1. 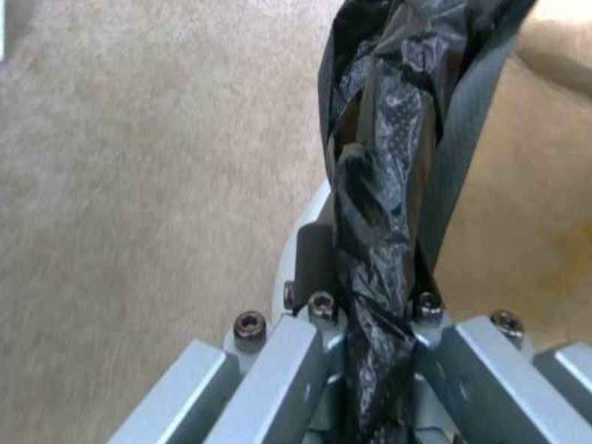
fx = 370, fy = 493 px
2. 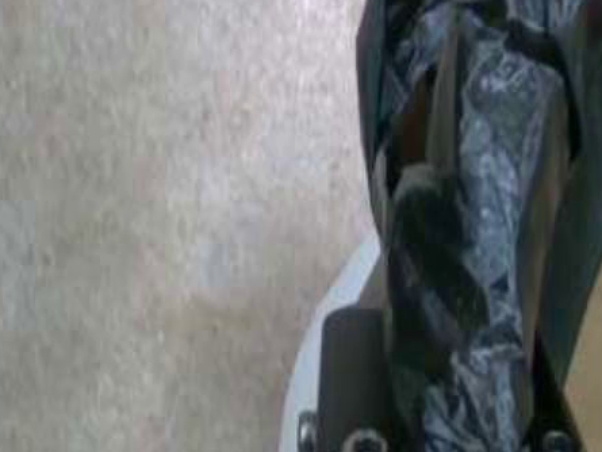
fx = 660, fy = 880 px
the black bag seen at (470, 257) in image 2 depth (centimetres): 9.1
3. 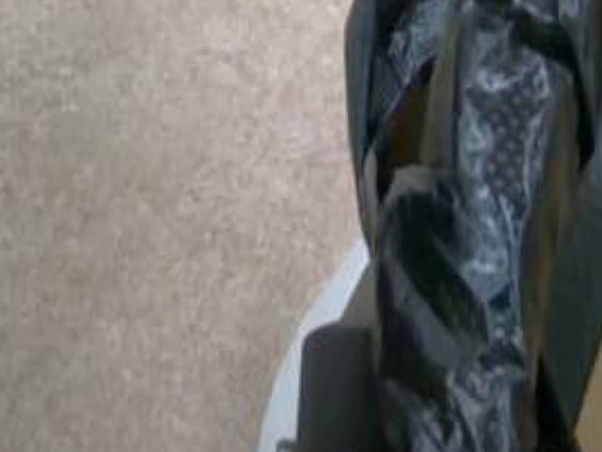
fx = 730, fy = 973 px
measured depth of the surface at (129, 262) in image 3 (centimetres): 41.2
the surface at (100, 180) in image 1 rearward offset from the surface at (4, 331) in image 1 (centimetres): 7.1
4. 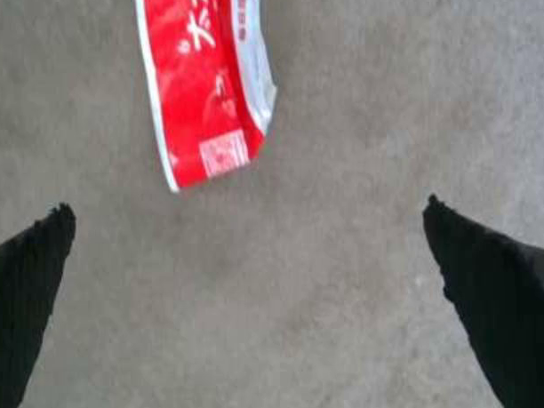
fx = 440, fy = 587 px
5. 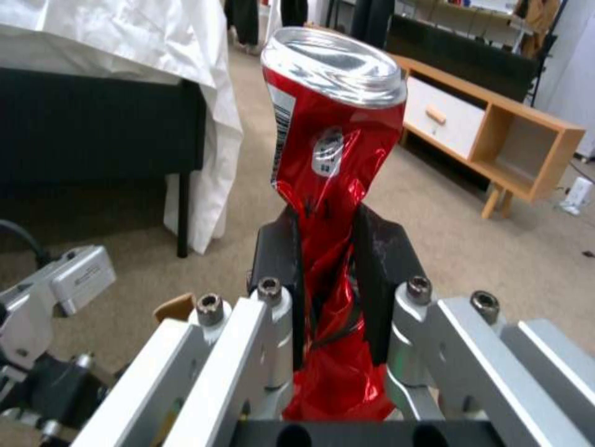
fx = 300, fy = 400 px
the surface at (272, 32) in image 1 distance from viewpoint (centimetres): 57.5
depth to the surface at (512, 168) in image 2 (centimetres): 9.1
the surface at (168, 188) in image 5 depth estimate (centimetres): 79.2
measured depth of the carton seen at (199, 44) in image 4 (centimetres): 34.4
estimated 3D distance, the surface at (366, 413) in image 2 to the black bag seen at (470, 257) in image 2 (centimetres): 2.5
